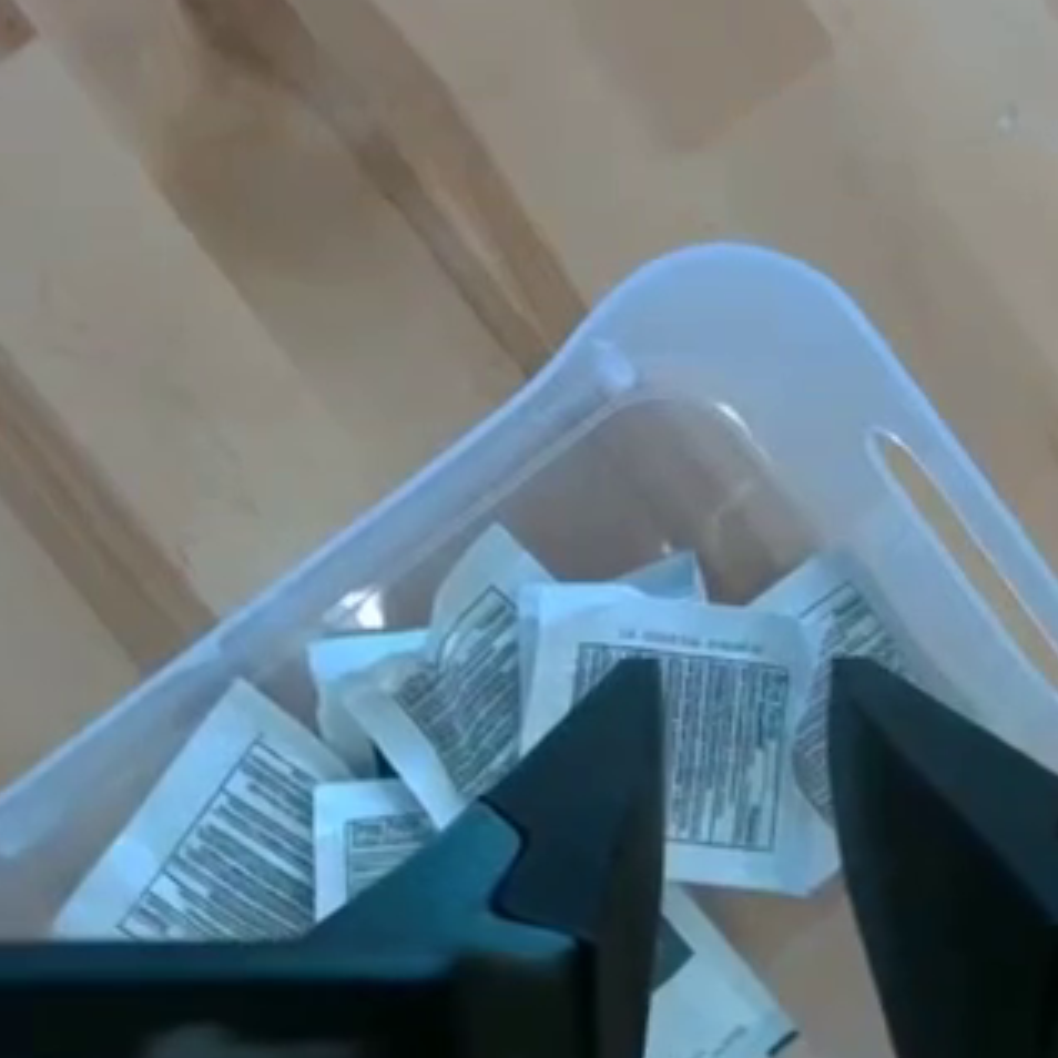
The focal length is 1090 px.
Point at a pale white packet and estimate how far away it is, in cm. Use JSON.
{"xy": [750, 840], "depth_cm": 20.2}
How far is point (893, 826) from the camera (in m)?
0.086
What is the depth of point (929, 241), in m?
0.233
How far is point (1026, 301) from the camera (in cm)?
23.5
